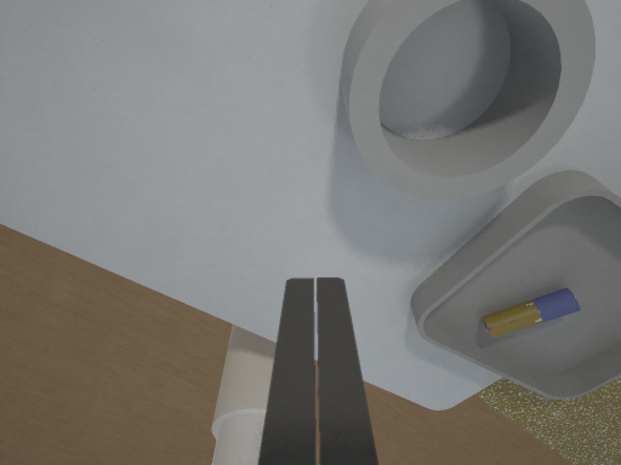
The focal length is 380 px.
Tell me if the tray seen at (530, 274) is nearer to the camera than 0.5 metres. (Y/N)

Y

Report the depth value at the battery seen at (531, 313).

28.8 centimetres

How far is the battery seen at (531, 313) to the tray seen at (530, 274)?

3.0 centimetres

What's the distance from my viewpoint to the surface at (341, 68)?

20.0 centimetres

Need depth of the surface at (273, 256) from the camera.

27.6 centimetres

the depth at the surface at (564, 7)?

14.4 centimetres

